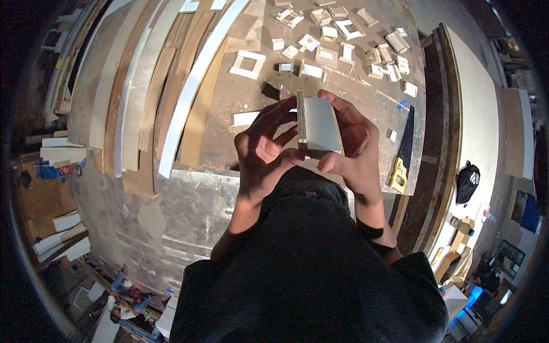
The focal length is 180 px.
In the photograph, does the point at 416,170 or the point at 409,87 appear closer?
the point at 409,87

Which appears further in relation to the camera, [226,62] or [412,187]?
[412,187]

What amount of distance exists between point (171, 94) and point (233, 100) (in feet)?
0.885

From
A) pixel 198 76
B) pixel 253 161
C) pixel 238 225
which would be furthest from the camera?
pixel 198 76

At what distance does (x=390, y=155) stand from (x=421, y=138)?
8.45 inches

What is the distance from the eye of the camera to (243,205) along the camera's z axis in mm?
258

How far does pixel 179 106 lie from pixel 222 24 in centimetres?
37.4

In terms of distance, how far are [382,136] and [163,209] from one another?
1.659 metres

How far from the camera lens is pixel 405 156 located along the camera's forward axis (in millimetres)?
634

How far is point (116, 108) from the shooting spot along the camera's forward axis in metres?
0.512

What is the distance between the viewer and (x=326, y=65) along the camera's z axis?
0.579 m

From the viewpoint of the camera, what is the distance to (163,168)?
60.7cm

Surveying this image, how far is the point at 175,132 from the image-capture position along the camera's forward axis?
583 millimetres

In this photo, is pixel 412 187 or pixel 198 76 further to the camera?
pixel 412 187

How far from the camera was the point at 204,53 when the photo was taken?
0.527 meters

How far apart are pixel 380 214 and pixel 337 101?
0.185 metres

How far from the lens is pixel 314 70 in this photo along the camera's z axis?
58.4 cm

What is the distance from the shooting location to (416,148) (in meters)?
0.627

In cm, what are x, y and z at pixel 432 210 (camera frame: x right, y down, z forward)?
(107.3, 27.8, 85.5)

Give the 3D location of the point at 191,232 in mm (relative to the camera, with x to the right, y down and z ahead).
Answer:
(-785, 559, 1390)

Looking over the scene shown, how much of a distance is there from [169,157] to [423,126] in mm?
1125

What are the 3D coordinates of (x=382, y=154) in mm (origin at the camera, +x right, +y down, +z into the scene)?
(431, -66, 642)

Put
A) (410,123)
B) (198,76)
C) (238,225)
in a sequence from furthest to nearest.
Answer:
(410,123), (198,76), (238,225)
